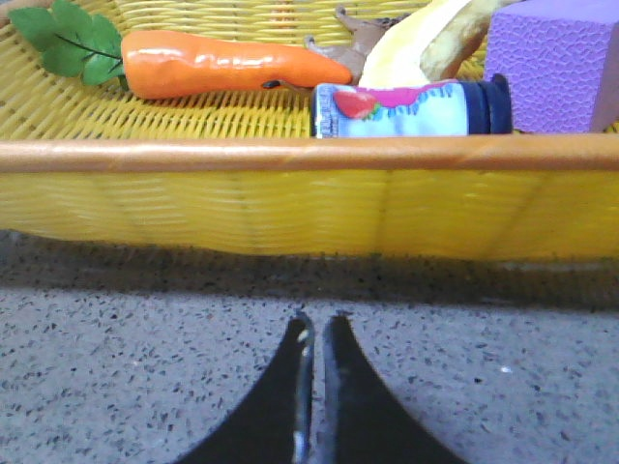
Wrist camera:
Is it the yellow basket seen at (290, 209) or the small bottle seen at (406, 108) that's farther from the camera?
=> The small bottle.
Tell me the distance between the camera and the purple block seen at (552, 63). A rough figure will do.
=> ~24 cm.
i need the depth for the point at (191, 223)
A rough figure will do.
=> ~16 cm.
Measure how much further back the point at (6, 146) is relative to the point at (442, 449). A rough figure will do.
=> ~7 cm.
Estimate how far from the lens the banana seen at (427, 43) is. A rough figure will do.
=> ~27 cm.
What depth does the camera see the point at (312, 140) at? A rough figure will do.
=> ~12 cm.
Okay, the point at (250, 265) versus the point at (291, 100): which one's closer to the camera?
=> The point at (250, 265).
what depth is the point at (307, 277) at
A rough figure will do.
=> ~19 cm.
